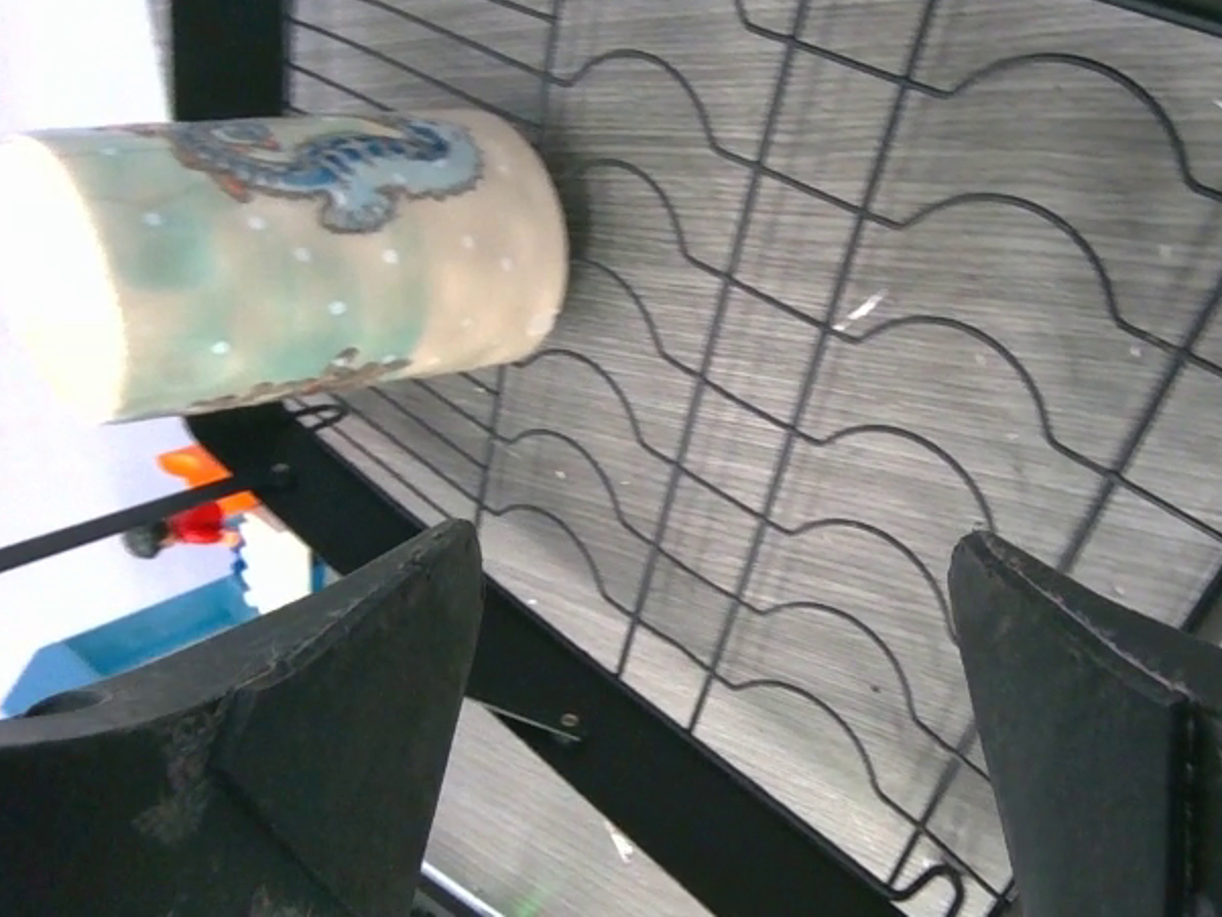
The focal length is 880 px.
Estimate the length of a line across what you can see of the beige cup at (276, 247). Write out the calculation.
True span ≈ 7.8 cm
Edges: (269, 118), (284, 394)
Apparent span = √((284 − 269)² + (394 − 118)²) = 276 px
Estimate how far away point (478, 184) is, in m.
0.28
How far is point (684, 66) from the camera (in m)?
0.27
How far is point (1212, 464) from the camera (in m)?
0.23
